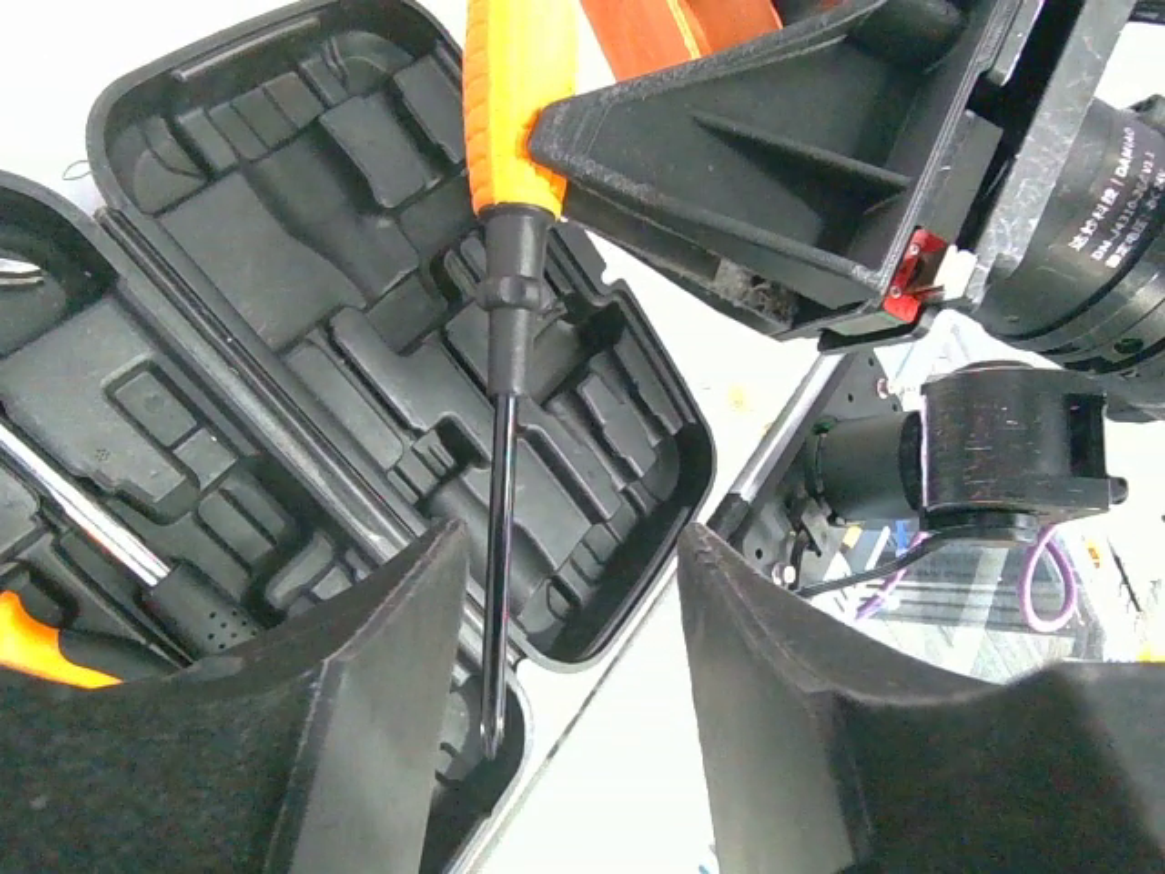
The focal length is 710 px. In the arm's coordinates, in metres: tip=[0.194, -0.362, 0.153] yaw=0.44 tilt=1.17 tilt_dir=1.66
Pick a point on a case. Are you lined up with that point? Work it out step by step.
Case: at (244, 354)
Spot straight below the gripper: (365, 545)
Offset right in the picture ≈ -0.041 m
Offset up in the picture ≈ 0.058 m
Picture right, in the arm's axes = (cos(yaw), sin(yaw)) = (cos(0.44), sin(0.44)) = (0.905, 0.426)
Picture up, in the arm's axes = (-sin(yaw), cos(yaw)) = (-0.426, 0.905)
Move = offset right × picture right + offset up × picture up = -0.041 × (0.905, 0.426) + 0.058 × (-0.426, 0.905) = (-0.062, 0.035) m
Target = tip + move = (0.194, -0.362) + (-0.062, 0.035) = (0.132, -0.327) m
Length of the move = √((-0.062)² + 0.035²) = 0.071 m
Lined up (within 0.02 m)? 0.071 ≥ 0.02, so no
